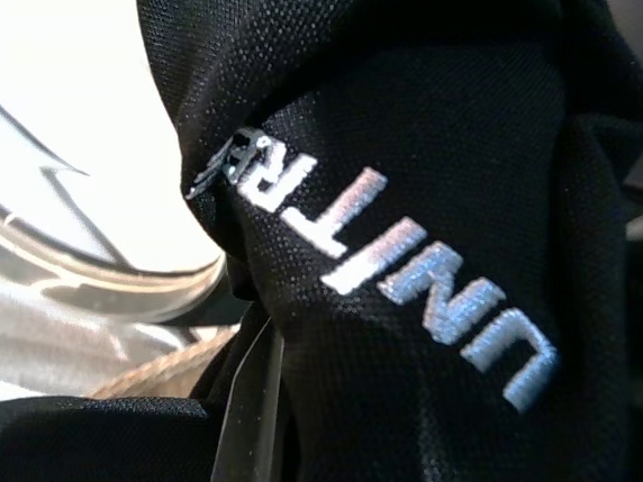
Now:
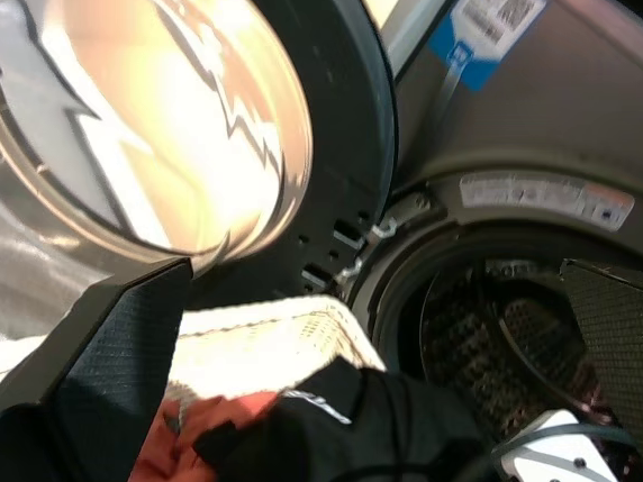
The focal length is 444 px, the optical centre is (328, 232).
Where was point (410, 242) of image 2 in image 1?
hidden
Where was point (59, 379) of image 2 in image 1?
on the gripper
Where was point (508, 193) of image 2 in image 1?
hidden
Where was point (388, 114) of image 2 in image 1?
hidden
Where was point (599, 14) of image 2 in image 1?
out of view
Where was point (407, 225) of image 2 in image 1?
hidden
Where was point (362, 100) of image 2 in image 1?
hidden
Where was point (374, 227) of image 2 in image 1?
hidden
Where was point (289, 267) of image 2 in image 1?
hidden
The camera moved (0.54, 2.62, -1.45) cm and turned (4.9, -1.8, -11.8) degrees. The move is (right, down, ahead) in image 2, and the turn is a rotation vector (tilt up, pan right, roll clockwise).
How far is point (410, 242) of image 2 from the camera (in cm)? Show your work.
In image 1: hidden, so can't triangulate
Estimated depth ~ 41.3 cm
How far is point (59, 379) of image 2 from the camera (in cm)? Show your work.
In image 1: it moves with the camera, so can't triangulate
Estimated depth ~ 6.1 cm
